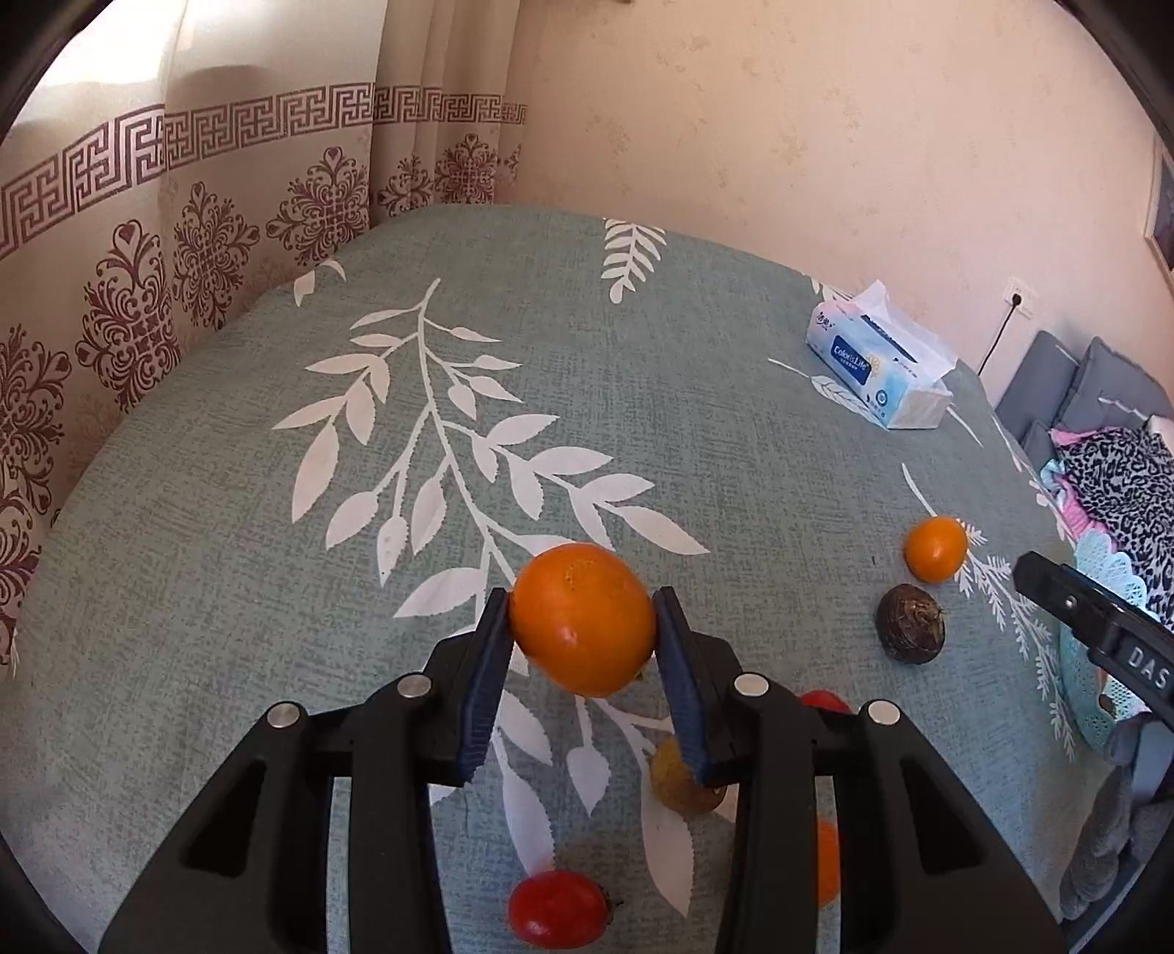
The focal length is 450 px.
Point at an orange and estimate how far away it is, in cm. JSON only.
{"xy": [580, 610], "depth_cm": 10.0}
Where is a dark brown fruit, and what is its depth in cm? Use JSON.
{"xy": [910, 627], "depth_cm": 15.6}
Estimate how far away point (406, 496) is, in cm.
17.9
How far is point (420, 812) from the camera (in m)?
0.048
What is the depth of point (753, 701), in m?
0.069
